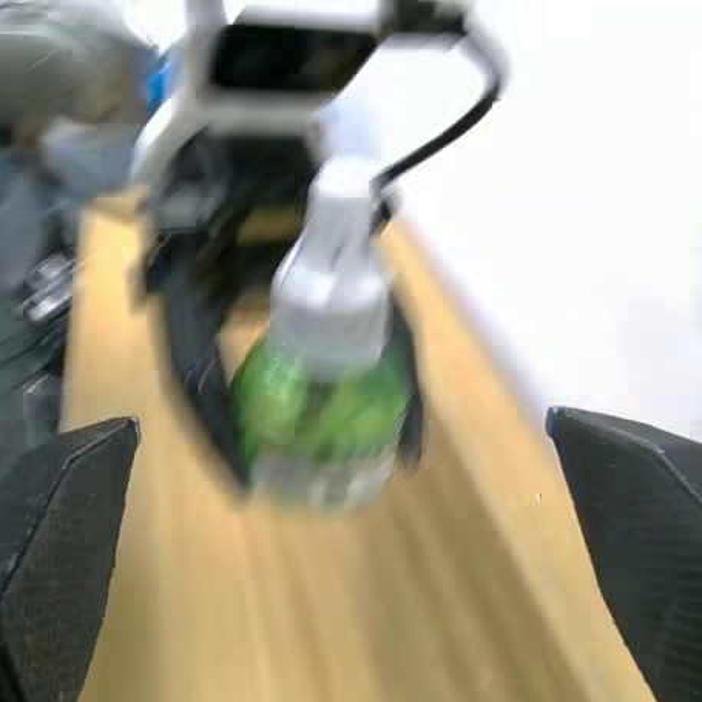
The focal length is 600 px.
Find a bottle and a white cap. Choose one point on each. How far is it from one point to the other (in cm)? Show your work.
Bottle: pixel (320, 389), depth ≈ 13.8 cm
White cap: pixel (330, 293), depth ≈ 12.4 cm
Difference in the image plane ≈ 2.0 cm
Depth difference = 13.8 − 12.4 = 1.4 cm
Total distance = √(difference in the image plane² + depth difference²) = √(2.0² + 1.4²) = 2.4 cm
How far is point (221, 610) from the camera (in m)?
0.293
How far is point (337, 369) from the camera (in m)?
0.136
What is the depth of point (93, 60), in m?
0.258
